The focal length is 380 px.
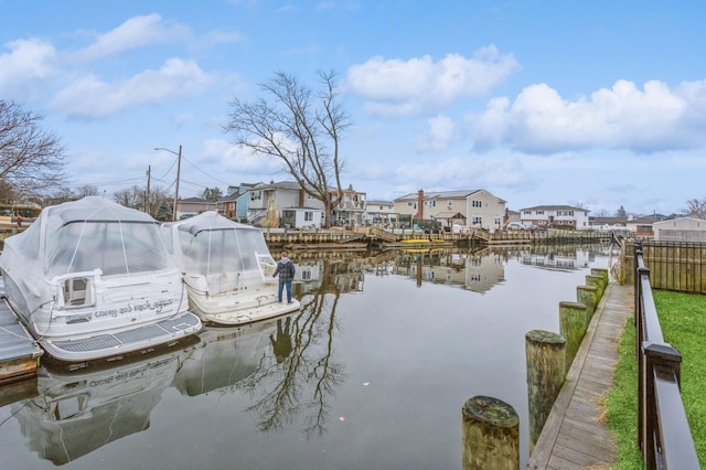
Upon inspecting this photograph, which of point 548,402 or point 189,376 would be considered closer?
point 548,402

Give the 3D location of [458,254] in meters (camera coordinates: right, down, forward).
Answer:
(9.12, 1.67, 32.66)

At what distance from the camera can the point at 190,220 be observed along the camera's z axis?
1139 cm

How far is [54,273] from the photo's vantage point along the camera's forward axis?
727cm

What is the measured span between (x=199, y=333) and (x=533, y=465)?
744 cm

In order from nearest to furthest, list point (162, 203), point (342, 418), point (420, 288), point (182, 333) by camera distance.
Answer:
point (342, 418) < point (182, 333) < point (420, 288) < point (162, 203)

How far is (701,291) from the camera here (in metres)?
9.24

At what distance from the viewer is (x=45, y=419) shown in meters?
5.10

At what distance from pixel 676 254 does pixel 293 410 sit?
1018 centimetres

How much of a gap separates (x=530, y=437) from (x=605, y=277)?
874 centimetres

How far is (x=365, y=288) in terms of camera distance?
1507cm

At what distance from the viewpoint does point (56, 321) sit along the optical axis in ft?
22.3

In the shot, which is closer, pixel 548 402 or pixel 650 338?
pixel 650 338

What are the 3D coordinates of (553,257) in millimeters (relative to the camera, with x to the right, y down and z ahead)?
(16938, 1913, 31922)

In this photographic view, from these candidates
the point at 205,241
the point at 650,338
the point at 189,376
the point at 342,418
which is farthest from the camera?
the point at 205,241

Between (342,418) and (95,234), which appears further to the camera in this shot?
(95,234)

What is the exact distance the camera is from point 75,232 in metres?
7.80

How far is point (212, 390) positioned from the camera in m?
6.12

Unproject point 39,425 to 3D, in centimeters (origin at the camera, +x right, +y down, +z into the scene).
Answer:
(-414, 251, 498)

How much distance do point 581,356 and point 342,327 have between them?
216 inches

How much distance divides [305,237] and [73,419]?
27085mm

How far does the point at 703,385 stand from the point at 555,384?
5.40 ft

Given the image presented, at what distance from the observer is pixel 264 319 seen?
381 inches
